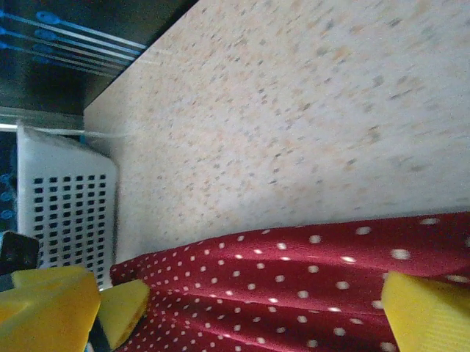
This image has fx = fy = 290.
1. Alignment check: must the basket @ (66, 180) move left or right in the picture to be in line with the fixed gripper?
right
2. versus the basket @ (66, 180), is the red skirt farther or closer in camera depth?
closer
3. In the photo, does the red skirt need to be moved right or left to come in line with the stationary gripper?
left
4. Considering only the image's vertical axis, to reach the red skirt, which way does the basket @ (66, 180) need to move?
down
